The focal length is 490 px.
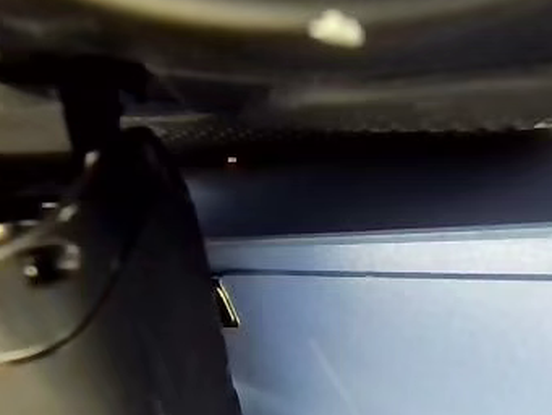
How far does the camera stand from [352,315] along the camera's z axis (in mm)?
69

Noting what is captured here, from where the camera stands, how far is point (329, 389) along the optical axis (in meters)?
0.077

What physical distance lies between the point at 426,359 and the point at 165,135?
0.054m

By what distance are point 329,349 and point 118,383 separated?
0.035 m

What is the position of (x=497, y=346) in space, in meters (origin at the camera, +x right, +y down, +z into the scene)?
(0.030, 0.019, 0.064)

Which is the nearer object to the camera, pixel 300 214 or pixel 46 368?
pixel 46 368

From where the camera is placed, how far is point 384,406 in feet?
0.247

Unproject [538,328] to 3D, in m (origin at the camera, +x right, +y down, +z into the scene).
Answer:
(0.034, 0.016, 0.061)

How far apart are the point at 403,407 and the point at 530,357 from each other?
0.83 inches

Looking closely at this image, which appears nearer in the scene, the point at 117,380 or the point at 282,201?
the point at 117,380

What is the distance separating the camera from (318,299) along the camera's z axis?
0.070 meters

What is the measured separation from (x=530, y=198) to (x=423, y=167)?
19mm

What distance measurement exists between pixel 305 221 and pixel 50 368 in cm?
3.9

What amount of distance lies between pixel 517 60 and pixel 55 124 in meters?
0.049

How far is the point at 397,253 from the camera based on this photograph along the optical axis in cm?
6.2

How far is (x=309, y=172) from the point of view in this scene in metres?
0.086

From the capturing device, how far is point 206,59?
0.173 feet

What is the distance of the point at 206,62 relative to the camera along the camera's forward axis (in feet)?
0.174

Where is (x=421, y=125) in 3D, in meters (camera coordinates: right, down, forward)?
(0.019, -0.011, 0.067)

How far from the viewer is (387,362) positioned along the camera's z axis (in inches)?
2.80
